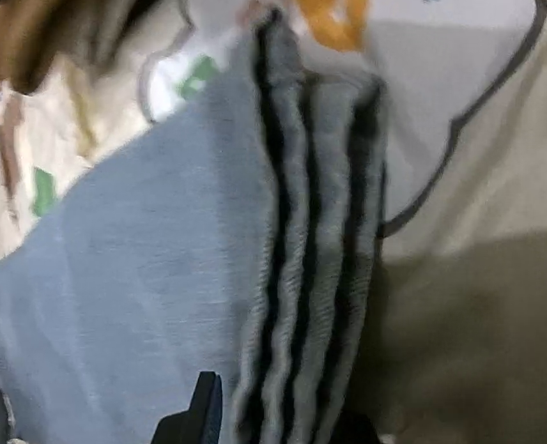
Q: The spot at pixel (x=427, y=202) is less than 40 mm from camera, true? Return a boolean.
A: false
Q: Ranking the spot at pixel (x=344, y=115) and the spot at pixel (x=65, y=179) by distance from the camera, which comes out farther?
A: the spot at pixel (x=65, y=179)
Q: How far into the scene is the spot at pixel (x=183, y=65), counting from the camera? Answer in mm.
A: 149 mm
Q: If I'm looking through this camera, how far away is the spot at pixel (x=328, y=219)? Answer in mm.
A: 99 mm
Q: What distance is there between the spot at pixel (x=65, y=179) and the spot at pixel (x=344, y=115)? Answer in mm.
A: 246 mm
Q: Find the distance between the spot at pixel (x=183, y=65) and the spot at pixel (x=328, y=219). Answer in mm.
A: 95 mm
Q: What depth does the camera see the spot at pixel (x=260, y=86) at? Answer in mm.
A: 110 mm
